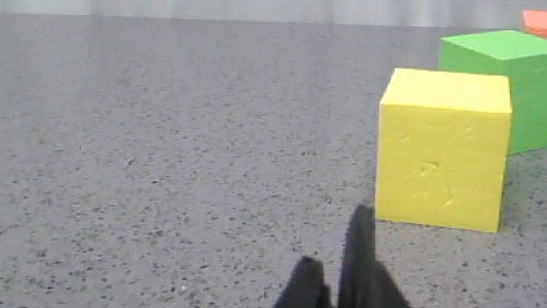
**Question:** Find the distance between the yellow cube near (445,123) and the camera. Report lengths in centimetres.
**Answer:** 30.7 centimetres.

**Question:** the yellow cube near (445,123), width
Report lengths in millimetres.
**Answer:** 59 millimetres.

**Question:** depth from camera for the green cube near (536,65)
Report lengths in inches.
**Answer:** 15.7 inches.

